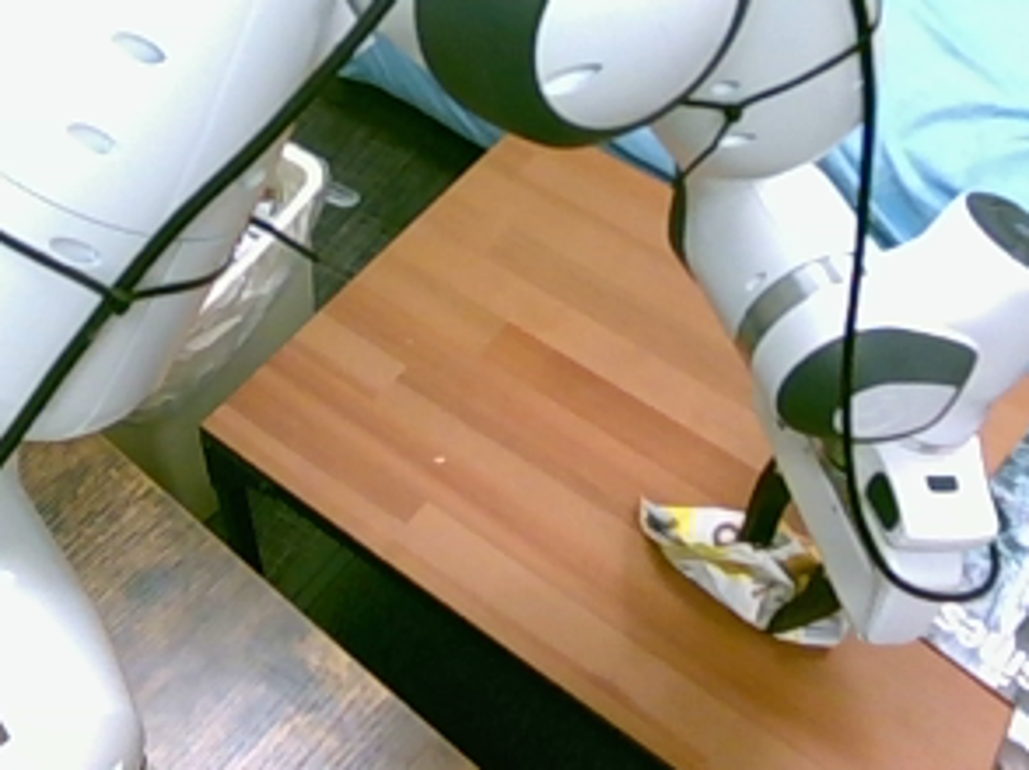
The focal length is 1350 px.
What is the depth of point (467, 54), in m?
0.37
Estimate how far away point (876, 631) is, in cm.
77.9
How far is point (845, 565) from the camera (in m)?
0.81
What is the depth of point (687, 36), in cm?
37.1
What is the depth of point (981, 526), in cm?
75.6
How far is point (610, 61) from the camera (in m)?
0.36
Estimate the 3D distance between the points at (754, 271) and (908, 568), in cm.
19.6
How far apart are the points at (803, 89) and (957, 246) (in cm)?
25.0
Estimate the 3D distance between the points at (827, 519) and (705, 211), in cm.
23.0
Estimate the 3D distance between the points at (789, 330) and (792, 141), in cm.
19.1
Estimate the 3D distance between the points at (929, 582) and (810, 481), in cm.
11.1
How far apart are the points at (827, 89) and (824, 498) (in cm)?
41.3
